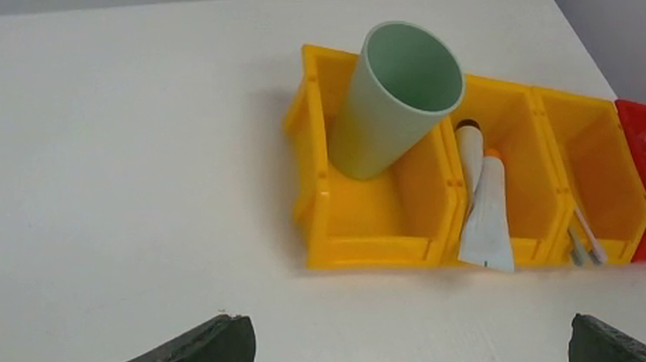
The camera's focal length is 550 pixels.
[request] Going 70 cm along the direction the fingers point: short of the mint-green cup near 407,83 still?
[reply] Nope
